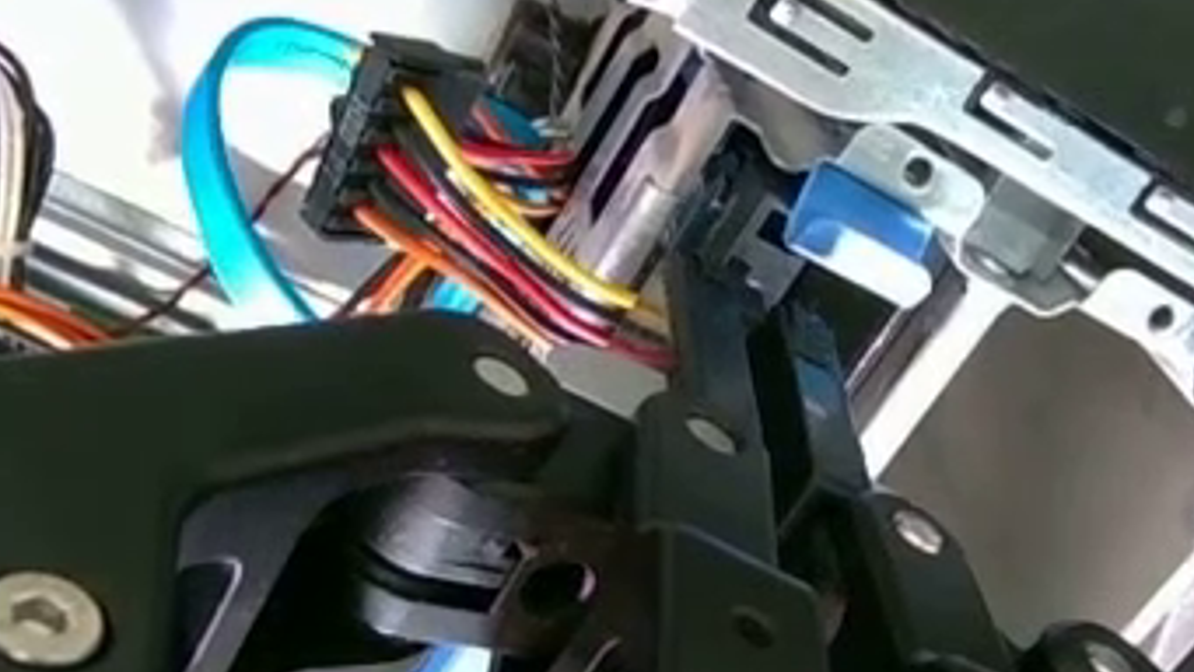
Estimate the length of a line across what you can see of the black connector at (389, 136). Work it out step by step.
Real size ≈ 2.5 cm
Endpoints: (331, 237), (440, 49)
Size in pixels = sqrt((440 - 331)^2 + (237 - 49)^2) = 217 px
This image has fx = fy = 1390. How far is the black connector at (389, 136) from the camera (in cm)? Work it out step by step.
Distance from the camera = focal length * real size / size in pixels = 1390 * 2.5 / 217 = 16.0 cm
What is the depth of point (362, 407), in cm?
10.1
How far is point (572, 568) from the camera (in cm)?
11.5
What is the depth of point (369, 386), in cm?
10.3
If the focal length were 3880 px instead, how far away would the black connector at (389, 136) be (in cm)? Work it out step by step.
Distance from the camera = focal length * real size / size in pixels = 3880 * 2.5 / 217 = 44.7 cm
